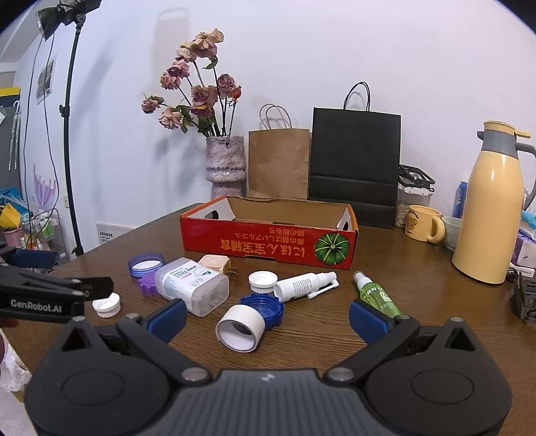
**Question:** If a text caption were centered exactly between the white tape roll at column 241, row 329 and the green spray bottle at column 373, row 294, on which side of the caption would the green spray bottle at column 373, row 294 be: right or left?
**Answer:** right

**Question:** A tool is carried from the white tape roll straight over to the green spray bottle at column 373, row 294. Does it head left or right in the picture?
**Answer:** right

